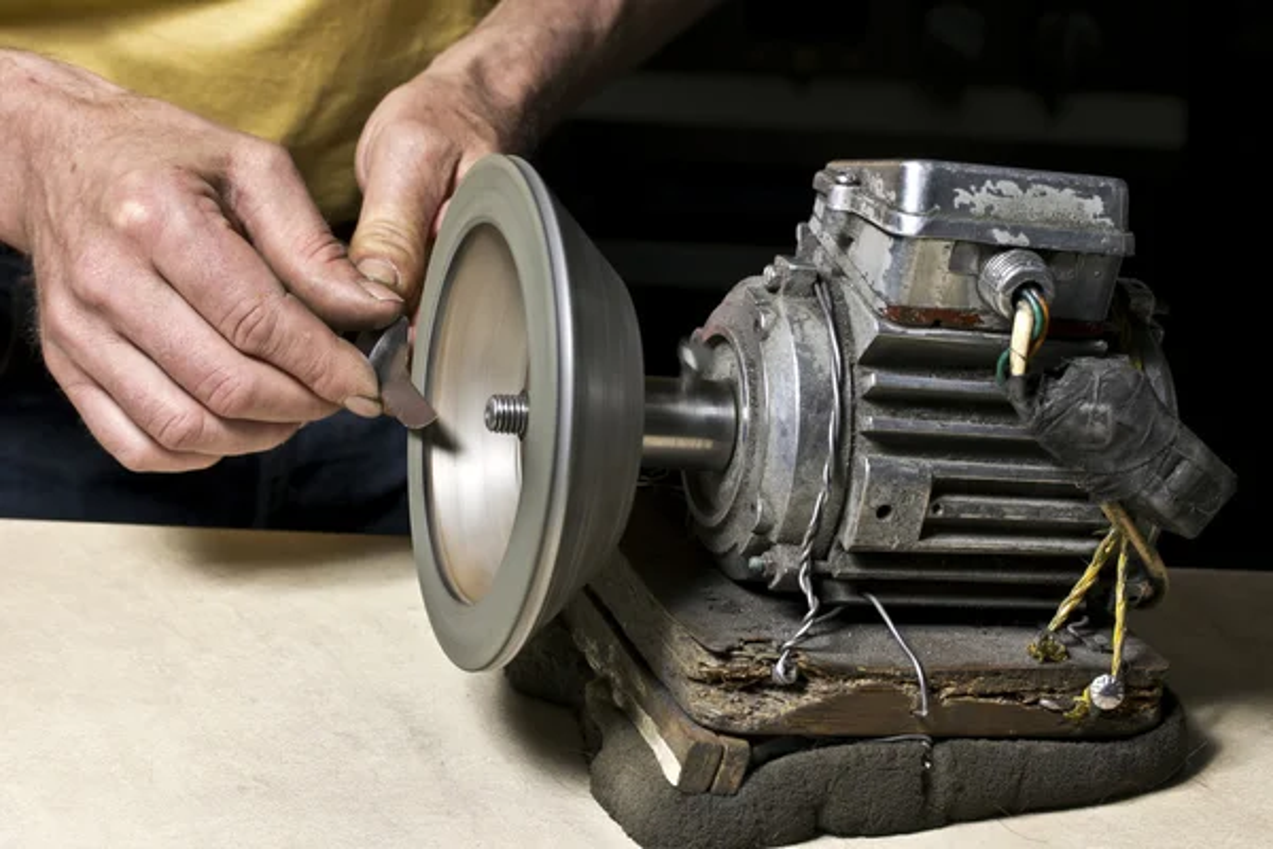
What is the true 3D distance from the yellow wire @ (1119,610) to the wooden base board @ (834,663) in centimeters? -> 10.9 centimeters.
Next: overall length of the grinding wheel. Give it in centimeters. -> 16.9 centimeters.
